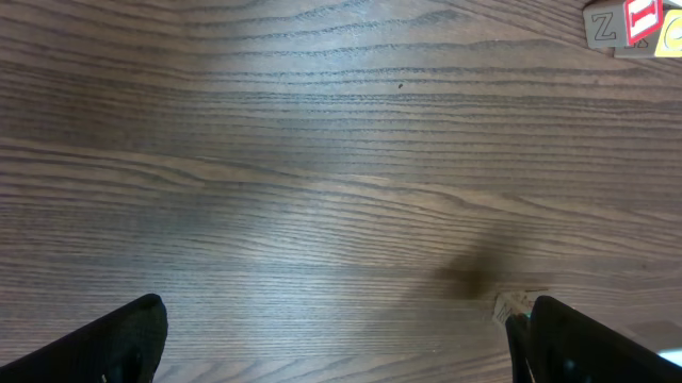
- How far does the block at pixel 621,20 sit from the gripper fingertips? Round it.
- About 27 centimeters straight-line.
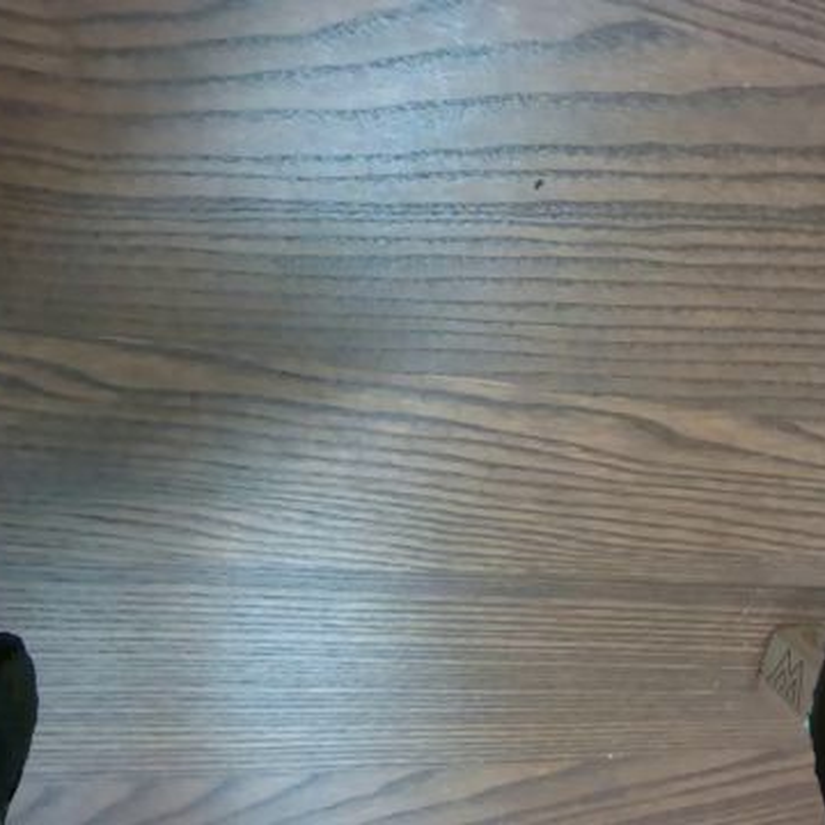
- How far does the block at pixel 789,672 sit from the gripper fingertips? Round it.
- About 30 centimeters straight-line.
